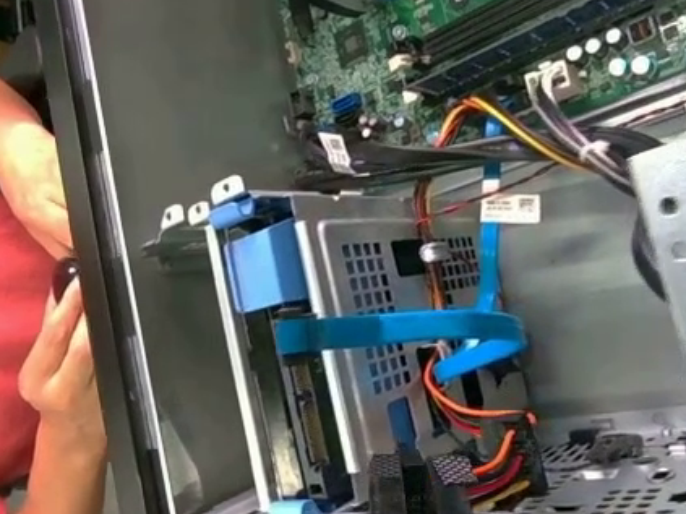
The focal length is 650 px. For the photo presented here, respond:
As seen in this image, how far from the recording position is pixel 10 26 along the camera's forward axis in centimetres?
212.2

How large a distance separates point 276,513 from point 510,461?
0.280 ft

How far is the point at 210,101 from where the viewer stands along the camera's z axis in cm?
34.3

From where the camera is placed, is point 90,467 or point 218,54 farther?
point 90,467

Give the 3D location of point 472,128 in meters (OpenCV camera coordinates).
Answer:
(0.065, -0.064, 0.318)

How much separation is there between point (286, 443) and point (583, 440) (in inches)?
5.87

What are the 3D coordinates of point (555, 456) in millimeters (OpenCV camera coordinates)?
(96, 90, 288)

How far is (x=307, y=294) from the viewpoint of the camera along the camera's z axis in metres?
0.23

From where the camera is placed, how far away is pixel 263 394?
23.6cm

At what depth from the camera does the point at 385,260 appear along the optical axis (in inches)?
10.29

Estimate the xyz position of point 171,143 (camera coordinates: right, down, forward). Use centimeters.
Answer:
(-8.3, -5.5, 31.4)

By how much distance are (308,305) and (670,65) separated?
7.24 inches

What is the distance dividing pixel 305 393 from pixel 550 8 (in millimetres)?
210

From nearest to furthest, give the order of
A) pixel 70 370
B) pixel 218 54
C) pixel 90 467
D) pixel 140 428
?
pixel 140 428, pixel 218 54, pixel 70 370, pixel 90 467

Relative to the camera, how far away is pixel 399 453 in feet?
0.51

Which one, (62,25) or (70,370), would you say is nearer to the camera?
(62,25)

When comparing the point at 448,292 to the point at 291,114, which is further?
the point at 291,114

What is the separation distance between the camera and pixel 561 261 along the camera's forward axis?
319 mm

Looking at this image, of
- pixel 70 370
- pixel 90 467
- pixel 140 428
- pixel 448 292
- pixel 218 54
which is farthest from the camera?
pixel 90 467

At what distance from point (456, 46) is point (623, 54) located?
0.08 m

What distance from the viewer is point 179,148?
31.7 centimetres

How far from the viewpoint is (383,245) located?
26.3cm

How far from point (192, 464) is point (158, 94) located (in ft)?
0.57
